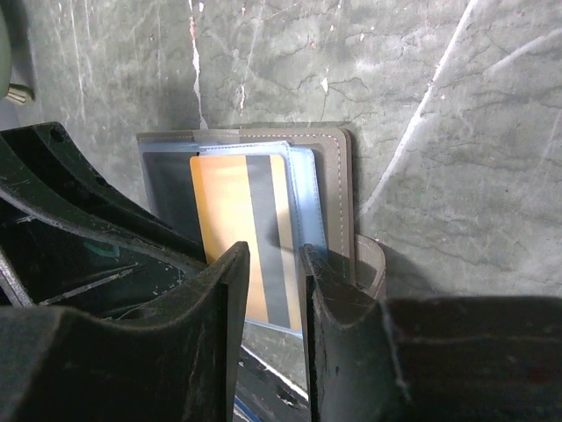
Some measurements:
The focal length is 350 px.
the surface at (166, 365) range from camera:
5.3 cm
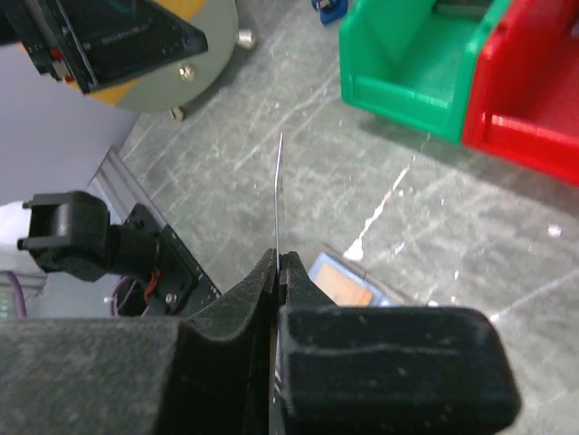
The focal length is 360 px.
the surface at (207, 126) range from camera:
50.4 cm
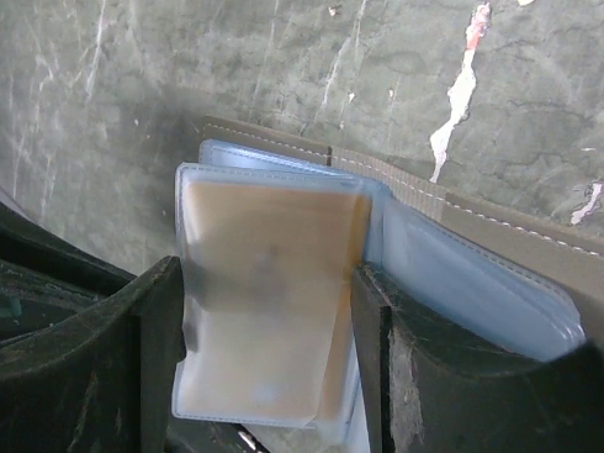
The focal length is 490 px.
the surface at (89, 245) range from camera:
29.9 cm
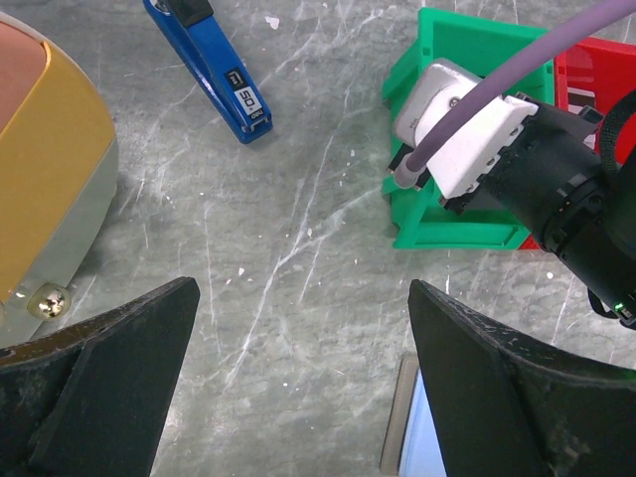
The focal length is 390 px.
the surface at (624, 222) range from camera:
16.3 cm
